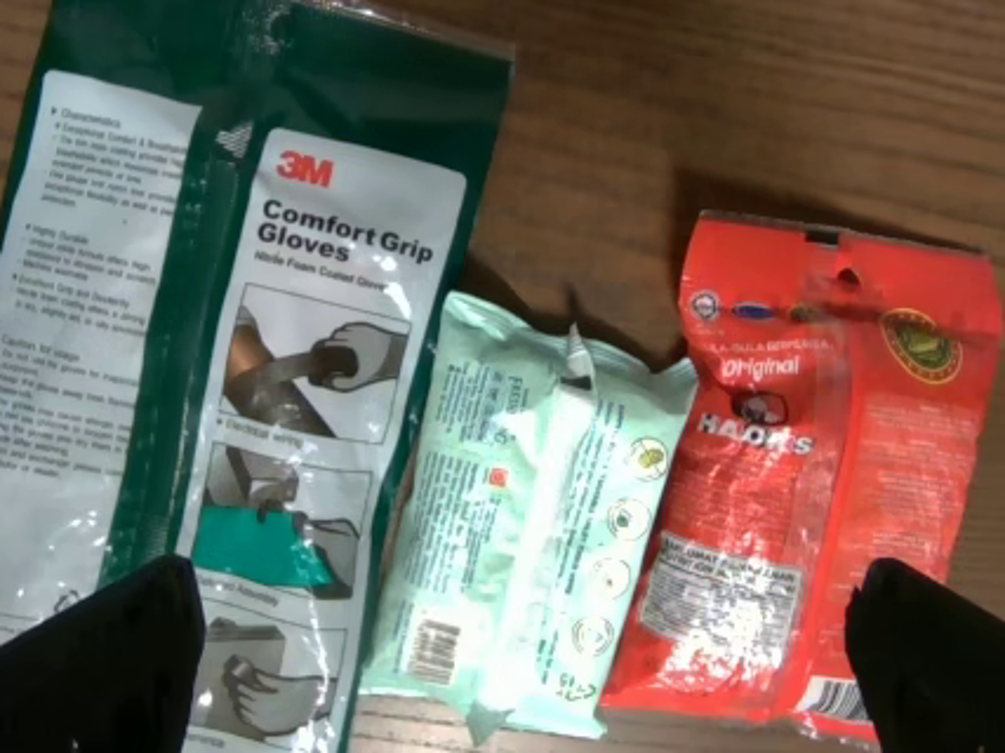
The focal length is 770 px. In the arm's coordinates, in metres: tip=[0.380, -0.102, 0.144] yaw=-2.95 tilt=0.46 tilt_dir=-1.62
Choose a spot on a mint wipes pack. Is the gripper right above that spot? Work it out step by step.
Mint wipes pack: pixel (554, 420)
Where the gripper would land: (464, 441)
Error right in the image ≈ 0.027 m
Error up in the image ≈ 0.006 m
Image right, in the arm's axes = (cos(yaw), sin(yaw)) = (cos(-2.95), sin(-2.95)) = (-0.982, -0.190)
Image up, in the arm's axes = (-sin(yaw), cos(yaw)) = (0.190, -0.982)
Move = error right × image right + error up × image up = 0.027 × (-0.982, -0.190) + 0.006 × (0.190, -0.982) = (-0.025, -0.011) m
Goal = tip + move = (0.380, -0.102) + (-0.025, -0.011) = (0.355, -0.113) m
Length of the move = √((-0.025)² + (-0.011)²) = 0.027 m
Lined up (within 0.02 m)? 0.027 ≥ 0.02, so no
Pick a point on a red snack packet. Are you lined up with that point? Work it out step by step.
Red snack packet: pixel (841, 321)
Where the gripper would land: (464, 441)
Error right in the image ≈ 0.115 m
Error up in the image ≈ 0.036 m
Image right, in the arm's axes = (cos(yaw), sin(yaw)) = (cos(-2.95), sin(-2.95)) = (-0.982, -0.190)
Image up, in the arm's axes = (-sin(yaw), cos(yaw)) = (0.190, -0.982)
Move = error right × image right + error up × image up = 0.115 × (-0.982, -0.190) + 0.036 × (0.190, -0.982) = (-0.106, -0.057) m
Goal = tip + move = (0.380, -0.102) + (-0.106, -0.057) = (0.274, -0.159) m
Length of the move = √((-0.106)² + (-0.057)²) = 0.120 m
Lined up (within 0.02 m)? 0.120 ≥ 0.02, so no
